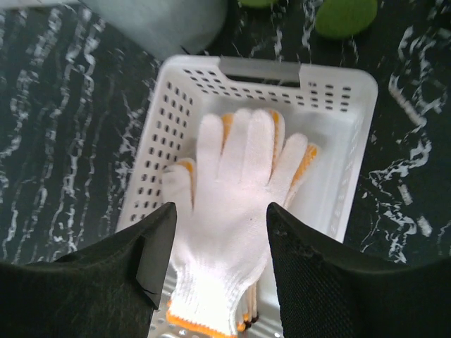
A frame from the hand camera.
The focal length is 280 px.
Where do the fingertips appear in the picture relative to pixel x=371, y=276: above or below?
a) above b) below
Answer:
a
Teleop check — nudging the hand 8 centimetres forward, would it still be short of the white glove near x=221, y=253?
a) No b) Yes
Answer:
a
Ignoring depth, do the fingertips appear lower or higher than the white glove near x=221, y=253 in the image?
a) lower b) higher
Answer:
b
